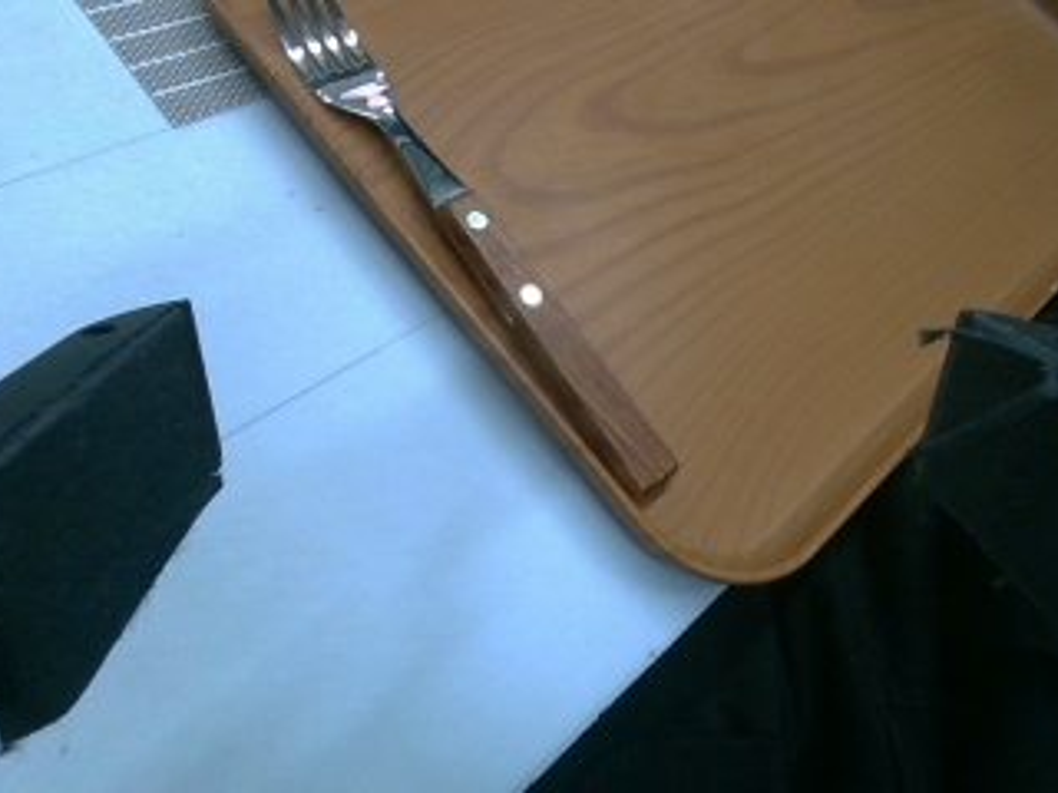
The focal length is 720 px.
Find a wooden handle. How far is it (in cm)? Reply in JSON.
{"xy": [593, 401], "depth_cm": 19.4}
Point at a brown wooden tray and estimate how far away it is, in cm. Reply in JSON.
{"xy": [778, 173], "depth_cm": 26.1}
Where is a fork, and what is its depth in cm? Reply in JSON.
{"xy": [325, 54], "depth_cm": 22.5}
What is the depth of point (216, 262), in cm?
19.4
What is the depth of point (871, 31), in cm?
31.5
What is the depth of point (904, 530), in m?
0.210
